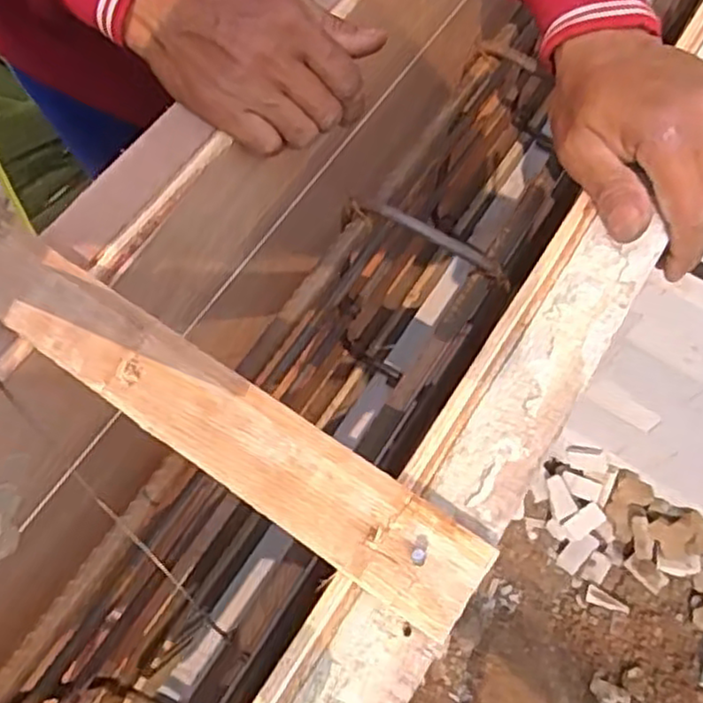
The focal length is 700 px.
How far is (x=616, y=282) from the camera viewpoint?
1.092ft

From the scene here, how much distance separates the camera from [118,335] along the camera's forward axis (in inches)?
12.65

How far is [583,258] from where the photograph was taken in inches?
13.48

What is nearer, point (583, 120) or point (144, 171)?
point (583, 120)

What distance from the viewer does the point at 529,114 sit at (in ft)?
2.38

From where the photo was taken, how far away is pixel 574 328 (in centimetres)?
32.6

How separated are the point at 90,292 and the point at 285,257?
0.22m

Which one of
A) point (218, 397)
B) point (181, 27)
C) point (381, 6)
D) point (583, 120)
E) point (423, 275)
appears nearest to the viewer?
point (218, 397)

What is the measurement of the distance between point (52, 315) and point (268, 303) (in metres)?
0.23

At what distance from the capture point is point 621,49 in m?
0.35

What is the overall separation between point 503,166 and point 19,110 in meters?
1.18

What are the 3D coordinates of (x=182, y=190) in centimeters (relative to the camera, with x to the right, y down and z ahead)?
(-9.1, -8.7, 37.7)

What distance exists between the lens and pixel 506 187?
0.71 m

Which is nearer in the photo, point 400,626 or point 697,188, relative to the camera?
point 400,626

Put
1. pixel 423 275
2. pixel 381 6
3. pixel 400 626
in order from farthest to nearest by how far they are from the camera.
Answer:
1. pixel 423 275
2. pixel 381 6
3. pixel 400 626

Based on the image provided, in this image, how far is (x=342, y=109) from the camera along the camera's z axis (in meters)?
0.40

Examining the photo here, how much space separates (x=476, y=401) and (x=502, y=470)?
0.108 feet

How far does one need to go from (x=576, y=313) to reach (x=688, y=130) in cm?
9.8

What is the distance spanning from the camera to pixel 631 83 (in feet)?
1.10

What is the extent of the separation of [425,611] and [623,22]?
1.026 feet

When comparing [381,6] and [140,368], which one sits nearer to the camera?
[140,368]

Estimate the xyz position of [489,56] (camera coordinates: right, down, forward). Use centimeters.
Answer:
(9.4, -20.2, 46.8)

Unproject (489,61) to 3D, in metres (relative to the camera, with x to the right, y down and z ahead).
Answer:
(0.095, -0.200, 0.472)
